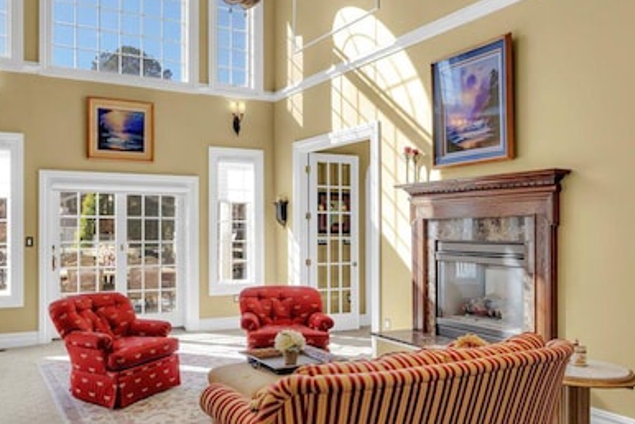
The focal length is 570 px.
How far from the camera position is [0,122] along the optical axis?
21.6 ft

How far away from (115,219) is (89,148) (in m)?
0.98

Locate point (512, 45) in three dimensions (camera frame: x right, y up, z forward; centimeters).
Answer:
(160, 139, 503)

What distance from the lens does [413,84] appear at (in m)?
6.02

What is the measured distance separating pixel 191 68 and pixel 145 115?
98 centimetres

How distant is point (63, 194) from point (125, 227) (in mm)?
910

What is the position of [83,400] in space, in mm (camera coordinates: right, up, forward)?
(-1981, -1591, 4573)

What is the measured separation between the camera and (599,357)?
4337 millimetres

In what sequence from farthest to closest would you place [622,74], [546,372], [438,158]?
1. [438,158]
2. [622,74]
3. [546,372]

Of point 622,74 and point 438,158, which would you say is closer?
point 622,74

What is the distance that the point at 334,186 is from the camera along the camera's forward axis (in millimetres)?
8292

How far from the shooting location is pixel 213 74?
805cm

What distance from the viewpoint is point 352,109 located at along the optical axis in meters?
6.90

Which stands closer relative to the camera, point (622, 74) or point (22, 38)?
point (622, 74)

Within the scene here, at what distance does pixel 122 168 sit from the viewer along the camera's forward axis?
24.2 ft

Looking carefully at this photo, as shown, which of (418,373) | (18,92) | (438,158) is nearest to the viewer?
(418,373)

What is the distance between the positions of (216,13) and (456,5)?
391 centimetres

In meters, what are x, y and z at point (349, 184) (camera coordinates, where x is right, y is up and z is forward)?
(0.44, 0.39, 8.44)

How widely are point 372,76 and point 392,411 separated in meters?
4.82

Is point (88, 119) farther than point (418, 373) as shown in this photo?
Yes

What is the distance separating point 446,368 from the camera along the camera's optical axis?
8.21 feet

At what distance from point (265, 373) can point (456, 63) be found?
338 centimetres

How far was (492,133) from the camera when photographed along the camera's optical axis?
5.15m
